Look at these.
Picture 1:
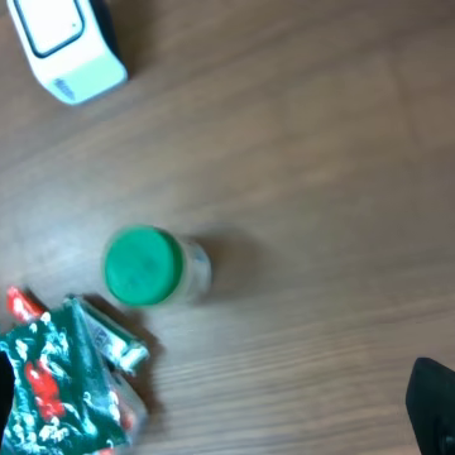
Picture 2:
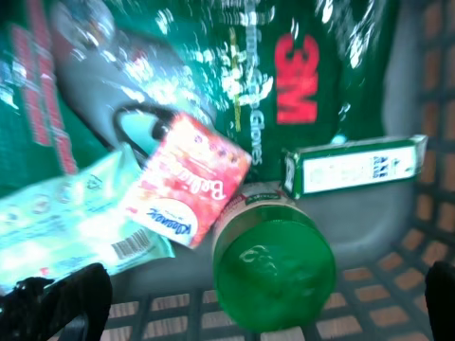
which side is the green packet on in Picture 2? Right
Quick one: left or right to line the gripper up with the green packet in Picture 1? Left
